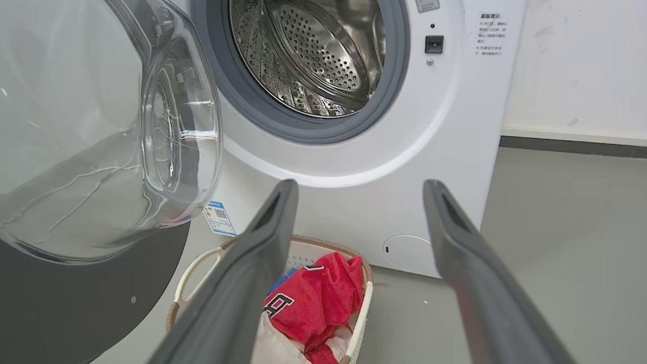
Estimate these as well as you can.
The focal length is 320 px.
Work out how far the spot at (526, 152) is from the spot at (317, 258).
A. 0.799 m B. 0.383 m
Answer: A
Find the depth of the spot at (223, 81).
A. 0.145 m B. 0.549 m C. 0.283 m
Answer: B
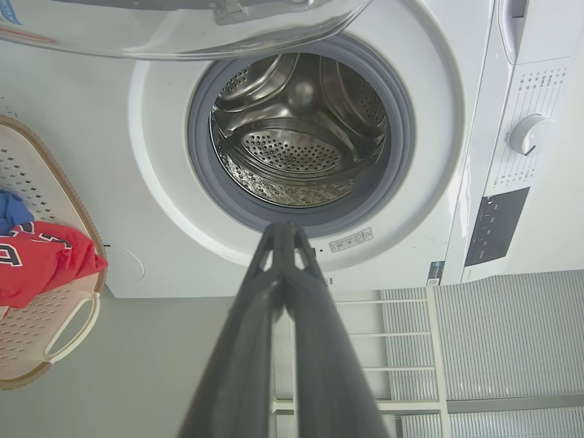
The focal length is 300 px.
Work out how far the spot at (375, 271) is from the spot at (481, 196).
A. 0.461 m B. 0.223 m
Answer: B
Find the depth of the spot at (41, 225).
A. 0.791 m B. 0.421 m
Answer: B
